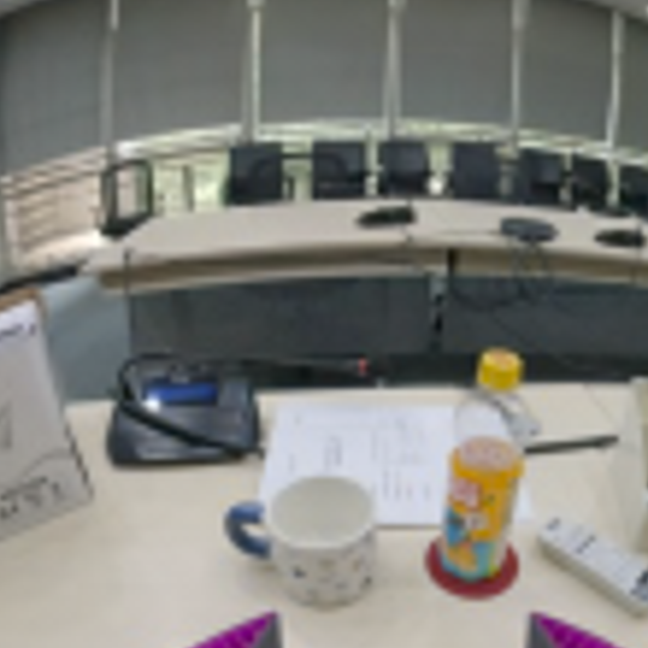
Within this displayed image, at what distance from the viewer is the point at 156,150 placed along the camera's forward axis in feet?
15.351

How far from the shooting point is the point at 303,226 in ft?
6.346

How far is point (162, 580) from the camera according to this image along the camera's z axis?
17.10 inches

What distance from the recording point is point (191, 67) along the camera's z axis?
4.429m

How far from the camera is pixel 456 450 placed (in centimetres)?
37.7

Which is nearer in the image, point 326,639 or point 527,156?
point 326,639

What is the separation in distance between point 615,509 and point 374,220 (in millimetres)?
1498

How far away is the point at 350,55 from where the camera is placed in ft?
15.288

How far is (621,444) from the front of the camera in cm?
51.5

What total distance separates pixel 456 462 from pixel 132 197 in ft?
16.848

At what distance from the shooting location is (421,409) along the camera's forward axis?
659 millimetres

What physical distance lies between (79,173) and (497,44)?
14.575ft

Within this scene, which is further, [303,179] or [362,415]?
[303,179]

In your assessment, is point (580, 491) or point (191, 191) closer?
point (580, 491)

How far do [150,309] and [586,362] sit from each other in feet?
5.983

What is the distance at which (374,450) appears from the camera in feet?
1.925

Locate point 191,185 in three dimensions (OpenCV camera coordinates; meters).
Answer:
(-1.258, -1.328, 4.614)

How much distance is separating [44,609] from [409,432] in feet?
1.543

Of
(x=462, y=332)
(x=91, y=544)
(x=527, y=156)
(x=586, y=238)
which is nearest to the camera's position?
(x=91, y=544)

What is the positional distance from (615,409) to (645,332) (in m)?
1.581

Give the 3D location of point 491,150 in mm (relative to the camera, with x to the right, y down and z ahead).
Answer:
(1577, -1797, 4755)

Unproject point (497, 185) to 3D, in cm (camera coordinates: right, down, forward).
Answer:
(166.7, -144.9, 485.2)

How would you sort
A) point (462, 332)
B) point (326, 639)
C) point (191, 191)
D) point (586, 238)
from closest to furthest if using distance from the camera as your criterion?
point (326, 639) → point (586, 238) → point (462, 332) → point (191, 191)
